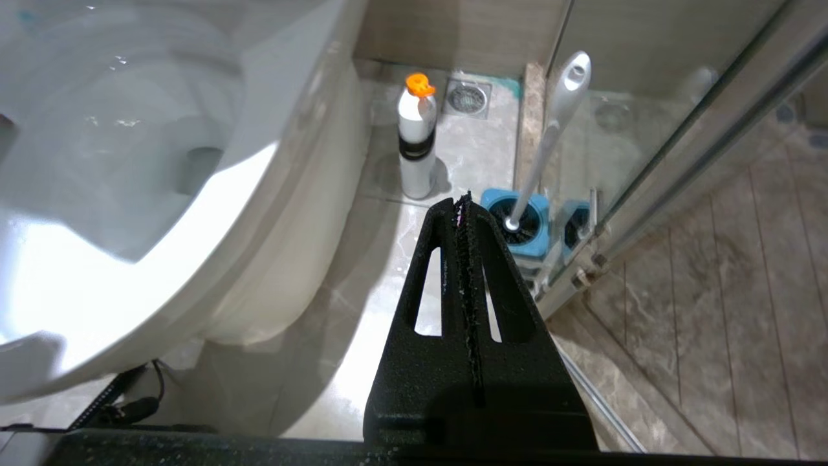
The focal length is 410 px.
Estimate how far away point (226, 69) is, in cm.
48.8
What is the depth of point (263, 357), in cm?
68.4
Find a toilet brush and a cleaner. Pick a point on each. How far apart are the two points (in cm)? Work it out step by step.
Toilet brush: pixel (519, 209), depth ≈ 54.5 cm
Cleaner: pixel (418, 104), depth ≈ 58.1 cm
Offset in the image plane ≈ 20.0 cm
Depth offset = 58.1 − 54.5 = 3.6 cm
Straight-line distance = √(offset in the image plane² + depth offset²) = √(20.0² + 3.6²) = 20.3 cm
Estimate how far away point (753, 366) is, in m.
0.641
